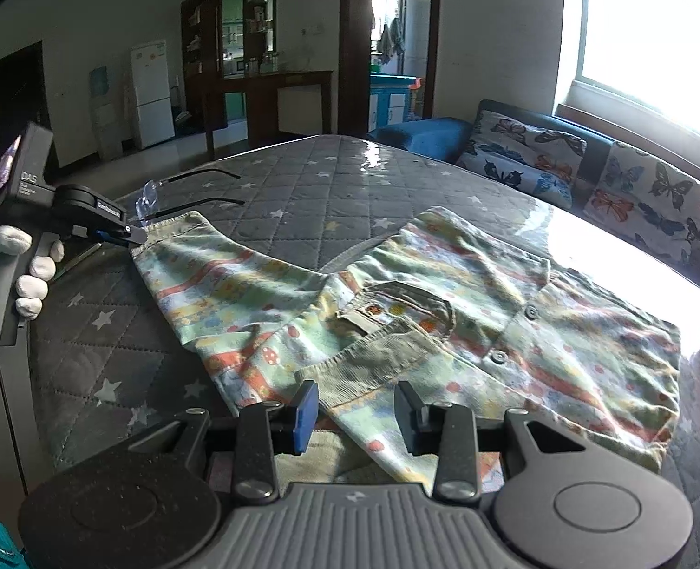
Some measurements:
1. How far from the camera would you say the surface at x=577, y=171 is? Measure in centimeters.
140 centimeters
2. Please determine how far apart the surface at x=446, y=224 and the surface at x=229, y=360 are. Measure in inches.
11 inches
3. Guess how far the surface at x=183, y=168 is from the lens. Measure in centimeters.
281 centimeters
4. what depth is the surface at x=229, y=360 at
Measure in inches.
8 inches
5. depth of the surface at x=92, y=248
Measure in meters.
0.36 meters
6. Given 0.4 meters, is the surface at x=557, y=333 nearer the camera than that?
Yes
